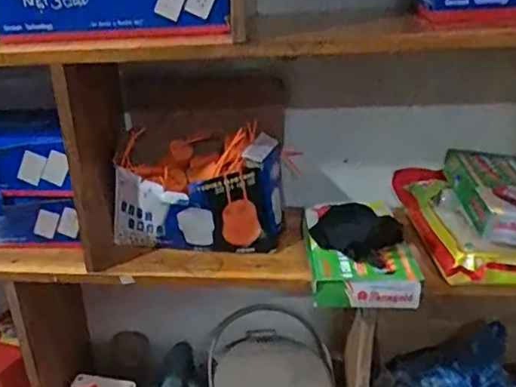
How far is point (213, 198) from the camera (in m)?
0.729
